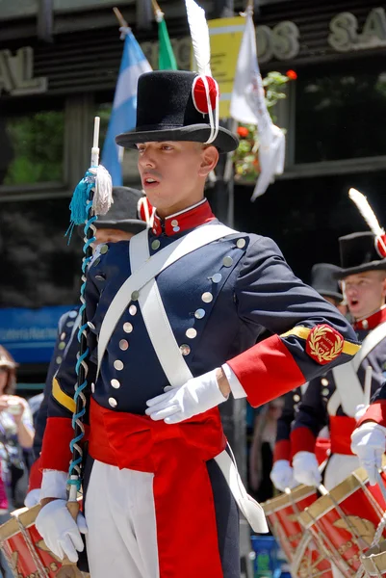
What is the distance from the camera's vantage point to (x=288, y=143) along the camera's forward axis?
2264 cm

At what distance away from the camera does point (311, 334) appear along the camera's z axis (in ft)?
21.9

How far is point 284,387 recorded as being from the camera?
6.73 metres

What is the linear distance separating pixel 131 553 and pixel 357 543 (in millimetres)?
3293

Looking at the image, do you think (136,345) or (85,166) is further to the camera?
(85,166)

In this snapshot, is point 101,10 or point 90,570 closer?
point 90,570

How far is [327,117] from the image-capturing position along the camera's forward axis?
2195cm

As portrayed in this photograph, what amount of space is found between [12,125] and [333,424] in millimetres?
14890

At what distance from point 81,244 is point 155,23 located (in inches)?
104

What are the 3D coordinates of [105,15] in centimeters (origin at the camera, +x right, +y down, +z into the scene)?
(-99, -308, 2502)

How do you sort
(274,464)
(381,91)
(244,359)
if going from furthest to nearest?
(381,91)
(274,464)
(244,359)

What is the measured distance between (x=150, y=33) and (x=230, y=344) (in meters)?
17.2

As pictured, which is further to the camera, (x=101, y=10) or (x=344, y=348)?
(x=101, y=10)

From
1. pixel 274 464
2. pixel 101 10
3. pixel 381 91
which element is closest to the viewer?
pixel 274 464

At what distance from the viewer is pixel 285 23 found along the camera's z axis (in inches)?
867

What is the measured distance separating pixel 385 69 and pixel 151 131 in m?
14.2

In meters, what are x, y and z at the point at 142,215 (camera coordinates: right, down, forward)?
(-0.25, -0.37, 11.23)

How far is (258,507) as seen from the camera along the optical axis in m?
7.22

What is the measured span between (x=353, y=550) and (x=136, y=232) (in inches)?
78.1

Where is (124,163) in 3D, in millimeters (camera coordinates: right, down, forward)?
(-756, -1389, 24547)

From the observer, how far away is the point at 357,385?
1152 centimetres

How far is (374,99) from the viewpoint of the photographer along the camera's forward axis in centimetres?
2128

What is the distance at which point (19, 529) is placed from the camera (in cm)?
835
